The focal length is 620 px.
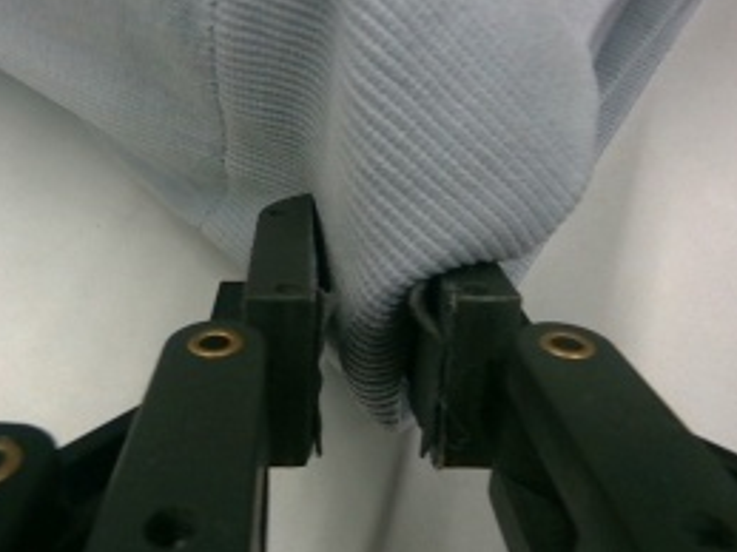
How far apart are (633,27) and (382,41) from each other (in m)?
0.086

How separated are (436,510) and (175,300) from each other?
0.203ft

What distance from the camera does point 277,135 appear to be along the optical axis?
3.85 inches

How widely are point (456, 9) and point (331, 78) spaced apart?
18 millimetres

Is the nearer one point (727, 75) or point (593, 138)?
point (593, 138)

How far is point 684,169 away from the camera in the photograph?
0.445 ft

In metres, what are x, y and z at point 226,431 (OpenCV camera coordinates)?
(-0.014, 0.015, 0.060)

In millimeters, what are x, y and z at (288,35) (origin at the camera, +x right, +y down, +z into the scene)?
(-11, -34, 86)

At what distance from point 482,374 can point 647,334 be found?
2.12 inches

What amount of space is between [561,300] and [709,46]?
7.8cm

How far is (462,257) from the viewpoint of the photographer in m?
0.085

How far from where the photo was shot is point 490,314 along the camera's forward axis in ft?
0.256

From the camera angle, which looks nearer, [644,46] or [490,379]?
[490,379]

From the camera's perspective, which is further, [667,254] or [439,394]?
[667,254]

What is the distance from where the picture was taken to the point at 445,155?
81 millimetres

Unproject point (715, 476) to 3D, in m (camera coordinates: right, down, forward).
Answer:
(0.030, 0.018, 0.057)

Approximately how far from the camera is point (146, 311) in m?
0.120

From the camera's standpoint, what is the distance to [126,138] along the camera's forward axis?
115 millimetres

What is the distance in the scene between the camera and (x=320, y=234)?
96 mm

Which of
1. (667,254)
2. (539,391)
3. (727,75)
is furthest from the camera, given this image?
(727,75)

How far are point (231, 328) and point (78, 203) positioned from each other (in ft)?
0.261

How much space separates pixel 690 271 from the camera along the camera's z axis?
0.409 ft

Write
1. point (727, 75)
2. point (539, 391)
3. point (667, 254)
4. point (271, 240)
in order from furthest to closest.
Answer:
point (727, 75) → point (667, 254) → point (271, 240) → point (539, 391)
